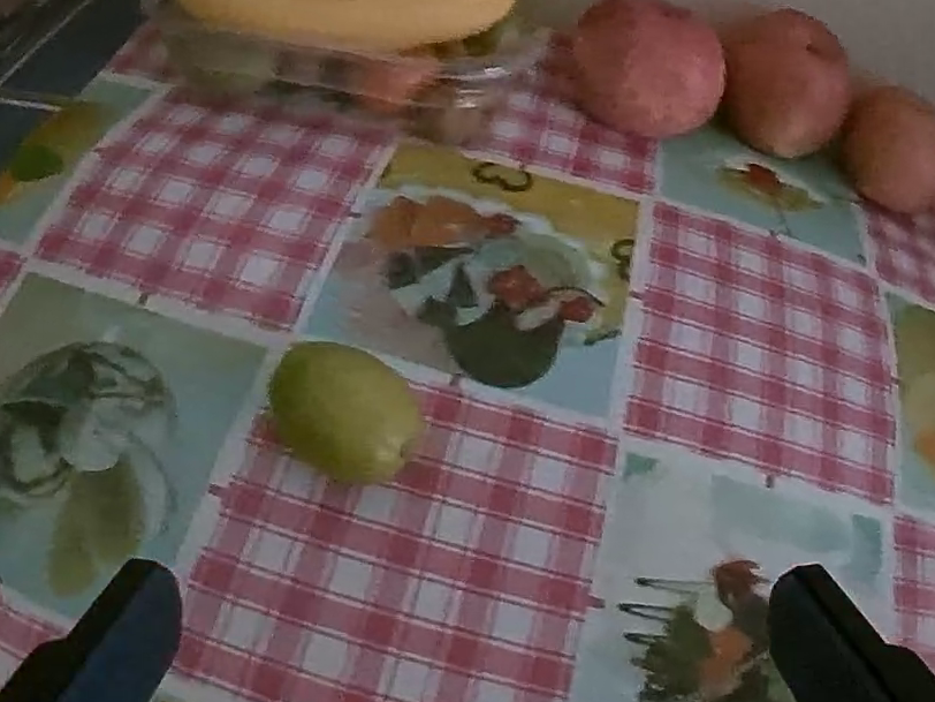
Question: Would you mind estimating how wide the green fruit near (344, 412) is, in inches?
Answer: 1.9 in or so.

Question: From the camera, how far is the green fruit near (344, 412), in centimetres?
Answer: Approximately 20.1 cm.

